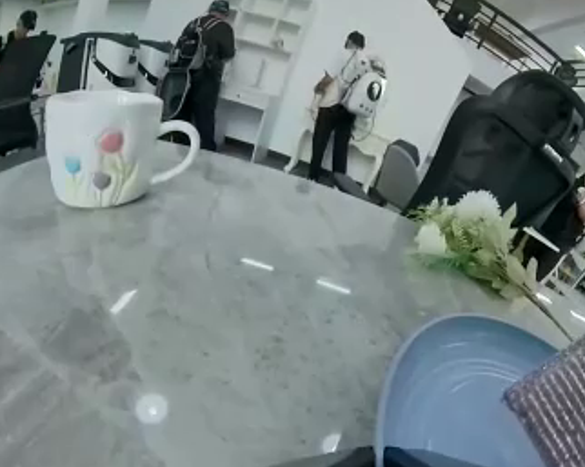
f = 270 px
### What is the true 3D distance from the spot at pixel (131, 406) to the plate located at (462, 407)? In millimetres, please. Just the number.
175

### What is the true 3D distance from the spot at pixel (366, 102) to the spot at pixel (449, 326)? In millimetres, please. Just the number.
3191

### What is the true 3D distance from the spot at pixel (287, 338) to the spot at pixel (491, 291)? In millimetres, please. Just the number.
297

